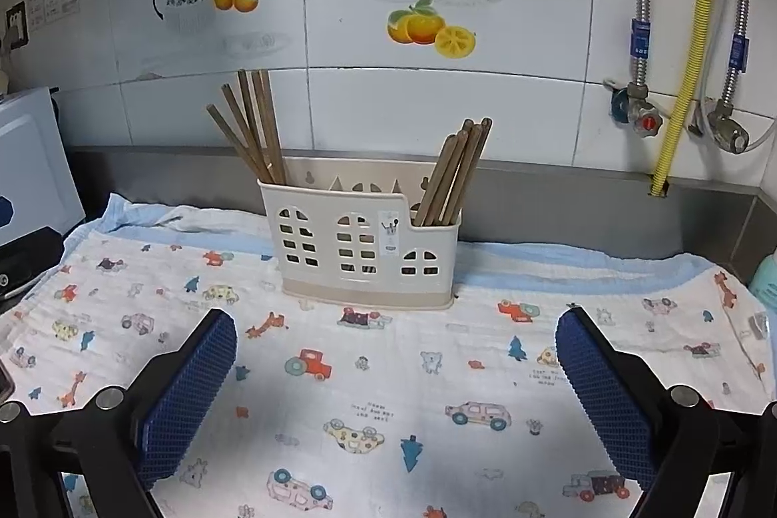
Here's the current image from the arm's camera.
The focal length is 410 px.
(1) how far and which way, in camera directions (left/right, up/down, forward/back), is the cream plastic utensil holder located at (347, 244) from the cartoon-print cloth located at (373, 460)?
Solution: left: 2.9 centimeters, up: 16.1 centimeters and forward: 12.1 centimeters
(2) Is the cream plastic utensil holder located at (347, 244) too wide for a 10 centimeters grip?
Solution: yep
